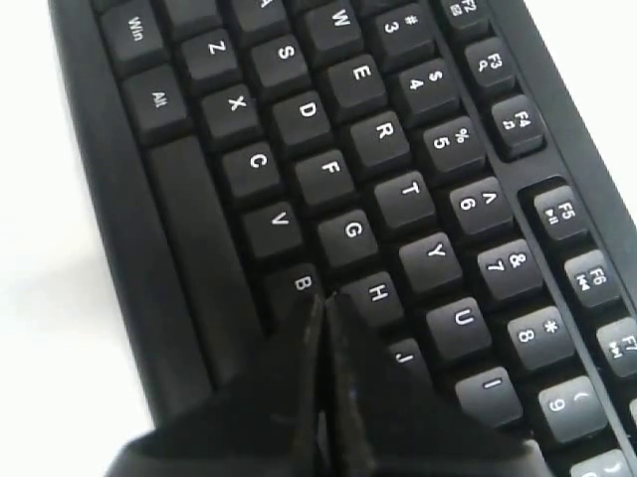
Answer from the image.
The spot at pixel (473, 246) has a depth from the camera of 13.9 cm.
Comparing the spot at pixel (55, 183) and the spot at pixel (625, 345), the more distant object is the spot at pixel (55, 183).
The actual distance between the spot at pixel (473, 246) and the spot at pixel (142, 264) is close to 9.5 cm.
